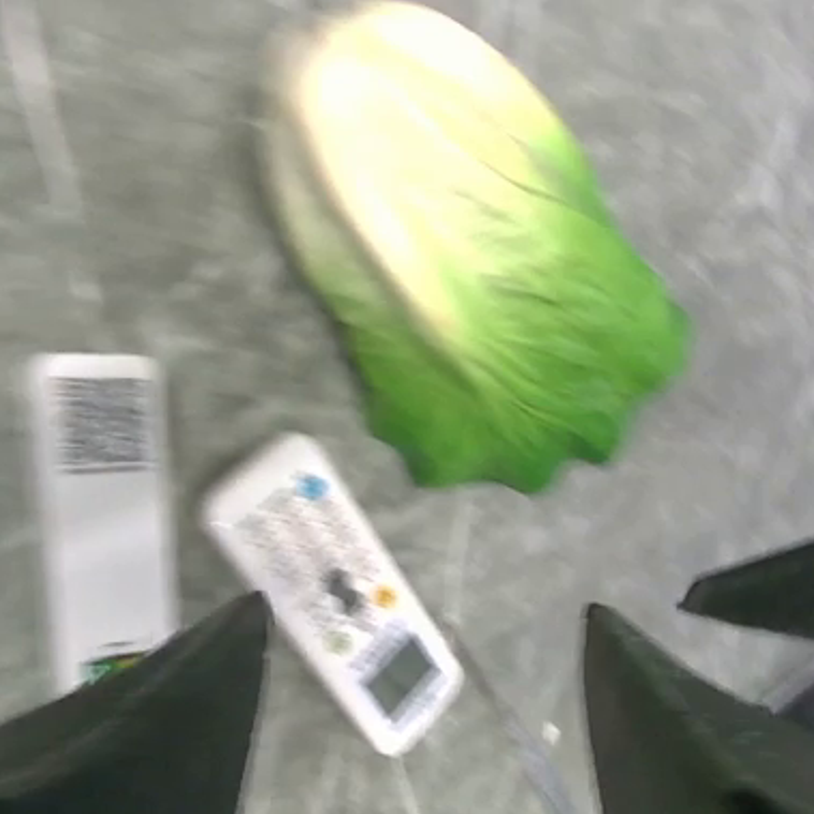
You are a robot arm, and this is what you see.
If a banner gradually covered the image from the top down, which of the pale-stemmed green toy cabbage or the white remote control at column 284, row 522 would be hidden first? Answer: The pale-stemmed green toy cabbage
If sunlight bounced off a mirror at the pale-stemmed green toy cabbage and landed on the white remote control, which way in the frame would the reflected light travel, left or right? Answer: Left
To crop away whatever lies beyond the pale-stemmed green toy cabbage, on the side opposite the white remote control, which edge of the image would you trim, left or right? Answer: Right
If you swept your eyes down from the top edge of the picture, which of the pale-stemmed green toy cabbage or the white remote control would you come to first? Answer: The pale-stemmed green toy cabbage
